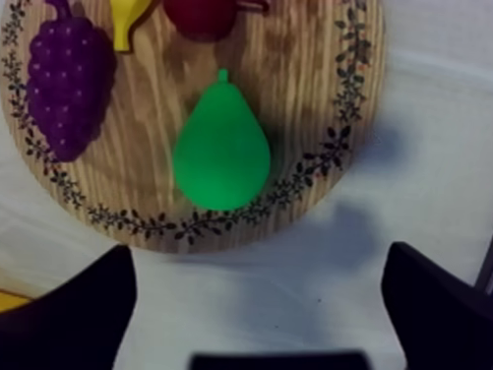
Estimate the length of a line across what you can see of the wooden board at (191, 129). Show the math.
Actual span ≈ 17.4 cm
Edge pixels: (191, 41), (191, 252)
Span in the image = 252 - 41 = 211 px
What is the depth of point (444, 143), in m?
0.275
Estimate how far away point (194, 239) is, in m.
0.318
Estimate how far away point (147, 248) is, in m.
0.325
